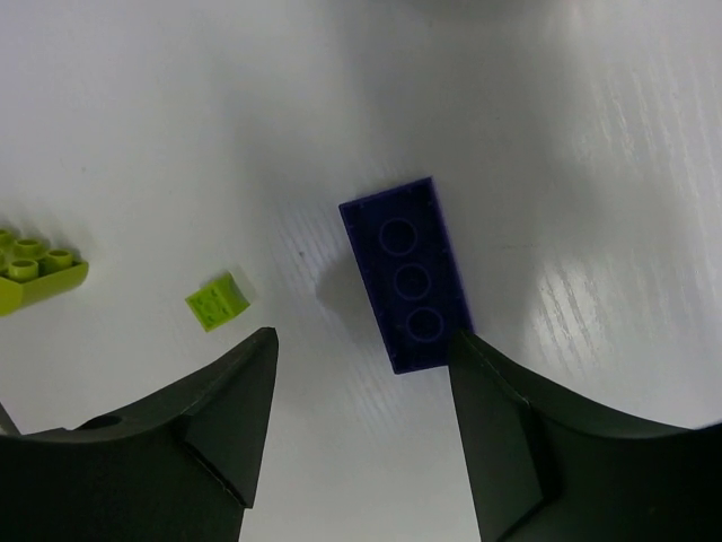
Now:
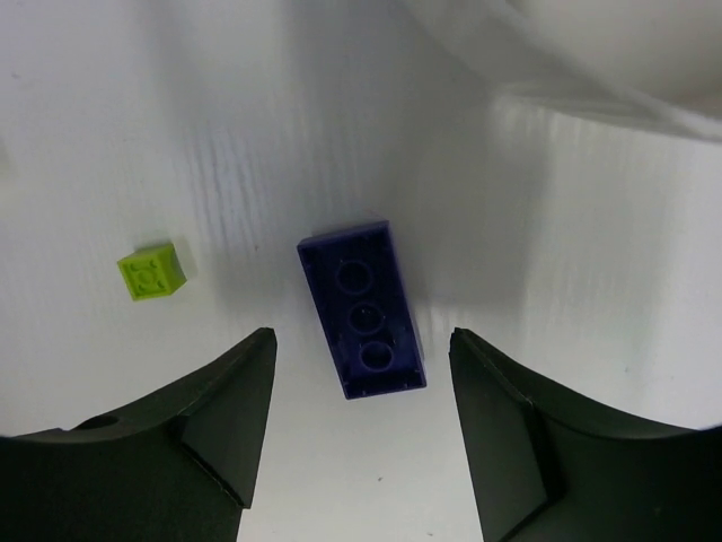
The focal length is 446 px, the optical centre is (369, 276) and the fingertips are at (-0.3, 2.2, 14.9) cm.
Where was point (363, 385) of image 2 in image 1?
[412, 358]
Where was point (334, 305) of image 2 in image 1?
[379, 268]
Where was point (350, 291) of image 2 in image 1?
[395, 252]
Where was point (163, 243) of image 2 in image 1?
[221, 273]
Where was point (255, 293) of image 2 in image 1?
[311, 298]
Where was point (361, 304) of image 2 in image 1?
[407, 266]
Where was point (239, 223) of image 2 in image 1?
[284, 235]
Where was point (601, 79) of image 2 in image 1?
out of view
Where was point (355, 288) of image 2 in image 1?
[401, 248]
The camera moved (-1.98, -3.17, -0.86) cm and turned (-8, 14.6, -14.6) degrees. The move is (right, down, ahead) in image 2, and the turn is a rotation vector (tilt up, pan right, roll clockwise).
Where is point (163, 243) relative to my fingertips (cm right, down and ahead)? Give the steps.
In image 1: (221, 273)
Lens distortion: small
Without the rotation = (221, 273) rotated by (8, -14.6, 14.6) degrees = (92, 147)
Disparity in y = 147 − 243 = -96 px
Pixels from centre = 147 − 276 = -129 px
Depth = (focal length × move down − pixels from centre × move ahead) / disparity = (446 × (-3.17) − (-129) × (-0.86)) / (-96) = (-1413.82 − 110.94) / (-96) = -1524.76 / (-96) = 15.9 cm
Right of the camera = (x − centre x) × depth / focal length = (163 − 369) × 15.9 / 446 = -7.3 cm
Down from the camera = (y − centre y) × depth / focal length = (243 − 276) × 15.9 / 446 = -1.2 cm
Offset = (right, down, depth) − fingertips = (-7.3, -1.2, 15.9) − (-0.3, 2.2, 14.9) = (-7.0, -3.4, 1.0) cm
Between the fingers? no
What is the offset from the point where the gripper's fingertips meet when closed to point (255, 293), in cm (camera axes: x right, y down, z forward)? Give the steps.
In image 1: (311, 298)
Lens distortion: small
Without the rotation = (311, 298) rotated by (8, -14.6, 14.6) degrees = (193, 203)
Disparity in y = 203 − 293 = -90 px
Pixels from centre = 203 − 276 = -73 px
Depth = (focal length × move down − pixels from centre × move ahead) / disparity = (446 × (-3.17) − (-73) × (-0.86)) / (-90) = (-1413.82 − 62.78) / (-90) = -1476.6 / (-90) = 16.4 cm
Right of the camera = (x − centre x) × depth / focal length = (255 − 369) × 16.4 / 446 = -4.2 cm
Down from the camera = (y − centre y) × depth / focal length = (293 − 276) × 16.4 / 446 = 0.6 cm
Offset = (right, down, depth) − fingertips = (-4.2, 0.6, 16.4) − (-0.3, 2.2, 14.9) = (-3.9, -1.6, 1.5) cm
Between the fingers? no
